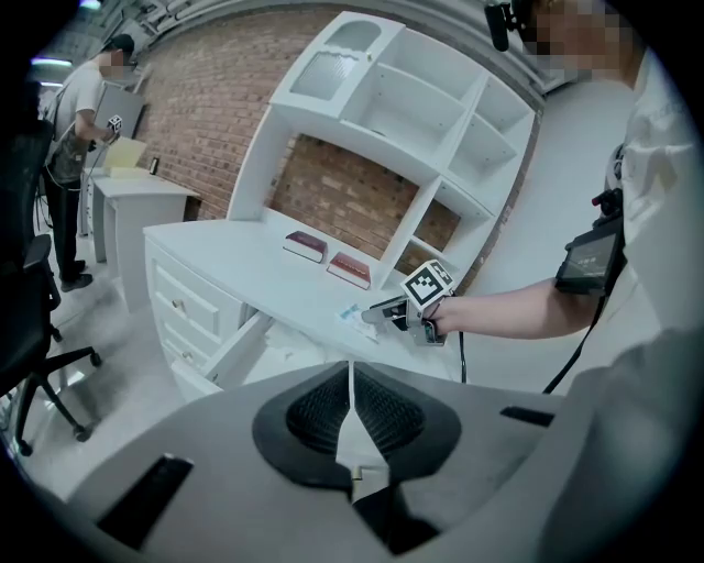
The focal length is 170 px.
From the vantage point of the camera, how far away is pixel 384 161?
0.635 metres

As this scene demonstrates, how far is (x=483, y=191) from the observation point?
0.601 m

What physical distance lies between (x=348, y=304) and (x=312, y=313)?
135 mm

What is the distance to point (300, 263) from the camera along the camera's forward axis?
0.562 metres

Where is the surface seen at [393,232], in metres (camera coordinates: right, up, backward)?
(0.229, 0.264, -0.861)

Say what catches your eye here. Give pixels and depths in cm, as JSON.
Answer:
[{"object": "drawer", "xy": [237, 341], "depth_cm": 25.6}]

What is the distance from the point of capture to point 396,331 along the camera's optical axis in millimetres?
446

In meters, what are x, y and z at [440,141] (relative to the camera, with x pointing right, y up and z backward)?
(0.441, 0.691, -0.613)

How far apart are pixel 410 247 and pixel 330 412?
918 mm

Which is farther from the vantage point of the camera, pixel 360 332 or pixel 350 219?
pixel 350 219

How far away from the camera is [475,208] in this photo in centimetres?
53.4

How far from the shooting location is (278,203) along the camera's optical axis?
0.846 metres

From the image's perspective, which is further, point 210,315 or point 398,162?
point 398,162

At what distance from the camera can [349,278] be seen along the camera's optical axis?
0.611m

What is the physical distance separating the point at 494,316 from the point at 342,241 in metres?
0.784

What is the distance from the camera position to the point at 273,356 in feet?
1.134

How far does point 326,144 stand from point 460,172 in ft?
2.303

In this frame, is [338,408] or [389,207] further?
[389,207]
